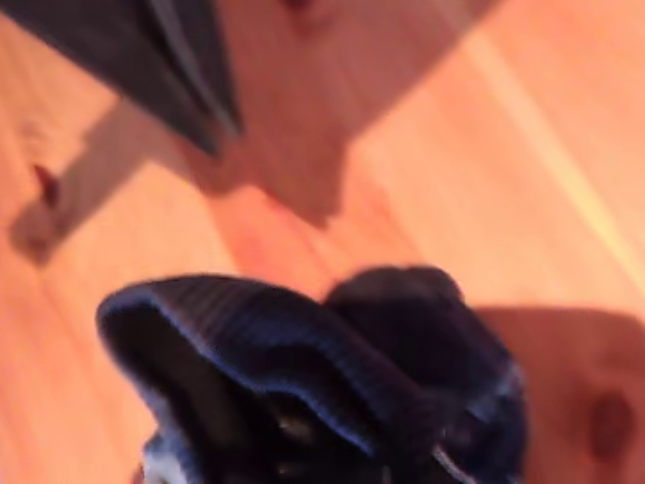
Q: distance between the spot at (56, 118) and the dark sock at (257, 365) (meters)?
0.164

The spot at (644, 363) to the spot at (161, 255), how far (meters)?
0.136

How far is the dark sock at (257, 365) from where the picture was taken (meters)?
0.135

